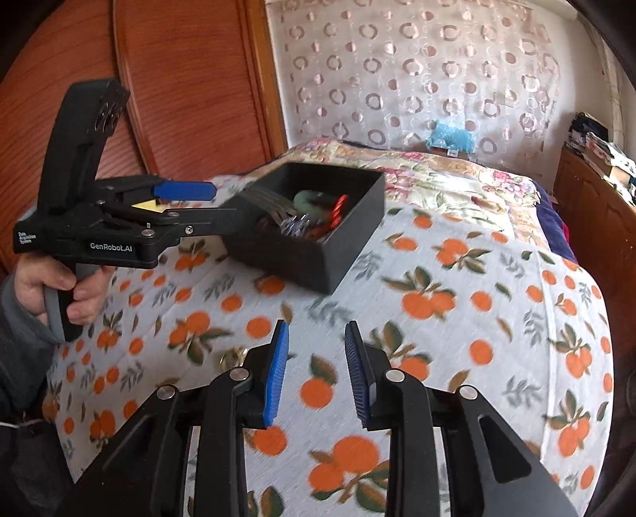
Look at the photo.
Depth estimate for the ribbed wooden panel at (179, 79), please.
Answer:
Roughly 0.662m.
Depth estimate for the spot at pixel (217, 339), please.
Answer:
Roughly 0.182m.
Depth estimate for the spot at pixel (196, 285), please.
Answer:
Roughly 0.230m.
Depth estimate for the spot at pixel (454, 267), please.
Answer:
Roughly 0.200m.
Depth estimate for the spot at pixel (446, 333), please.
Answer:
Roughly 0.158m.
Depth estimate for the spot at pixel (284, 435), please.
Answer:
Roughly 0.125m.
